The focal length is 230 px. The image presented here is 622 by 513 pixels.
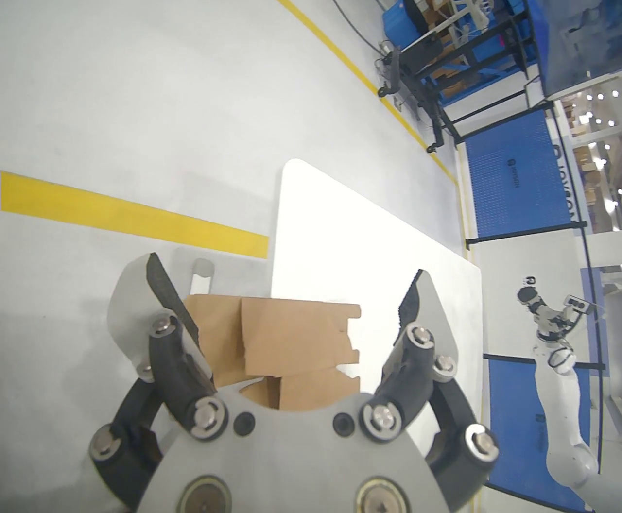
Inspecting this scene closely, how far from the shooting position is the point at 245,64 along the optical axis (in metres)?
1.024

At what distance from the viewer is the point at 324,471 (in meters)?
0.048

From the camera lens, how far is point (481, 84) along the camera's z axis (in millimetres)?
2369

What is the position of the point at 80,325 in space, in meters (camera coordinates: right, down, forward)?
(-0.564, 0.169, 0.574)

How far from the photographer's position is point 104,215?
64.1 centimetres

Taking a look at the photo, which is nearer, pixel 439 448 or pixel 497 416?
pixel 439 448

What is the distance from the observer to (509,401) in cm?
242.7

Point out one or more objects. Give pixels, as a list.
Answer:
- carton blanks (291, 339)

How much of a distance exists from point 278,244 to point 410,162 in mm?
2333

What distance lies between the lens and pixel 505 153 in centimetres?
283.3

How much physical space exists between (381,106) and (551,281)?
8.480 ft

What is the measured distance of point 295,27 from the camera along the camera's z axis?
129.0 cm

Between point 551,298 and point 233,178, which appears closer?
point 233,178

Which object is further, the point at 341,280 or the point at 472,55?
the point at 472,55

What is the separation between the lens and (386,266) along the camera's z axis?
40.5cm

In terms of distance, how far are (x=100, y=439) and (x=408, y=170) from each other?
8.003 ft

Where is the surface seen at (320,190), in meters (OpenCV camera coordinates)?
(0.032, -0.095, 0.314)

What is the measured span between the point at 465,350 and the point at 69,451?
1.132 m
